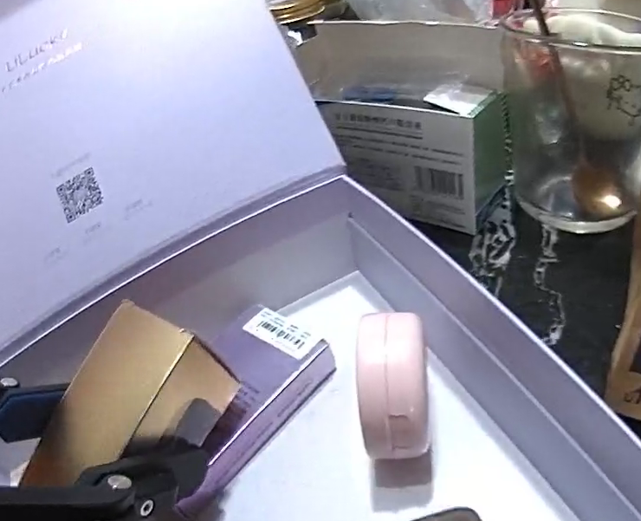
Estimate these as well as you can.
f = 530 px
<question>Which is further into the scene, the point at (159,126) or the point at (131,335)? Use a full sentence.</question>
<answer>Comparing the point at (131,335) and the point at (159,126), the more distant object is the point at (159,126).</answer>
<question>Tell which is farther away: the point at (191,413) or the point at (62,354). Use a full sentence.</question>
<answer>When the point at (191,413) and the point at (62,354) are compared by camera distance, the farther is the point at (62,354).</answer>
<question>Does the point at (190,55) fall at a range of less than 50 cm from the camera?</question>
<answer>Yes</answer>
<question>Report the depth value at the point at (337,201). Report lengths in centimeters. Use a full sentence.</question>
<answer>The distance from the camera to the point at (337,201) is 24.2 cm.</answer>
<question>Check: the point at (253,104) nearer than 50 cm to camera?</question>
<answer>Yes</answer>
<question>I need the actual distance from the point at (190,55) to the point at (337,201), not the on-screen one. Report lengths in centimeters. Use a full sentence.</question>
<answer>The vector from the point at (190,55) to the point at (337,201) has a length of 10.1 cm.</answer>
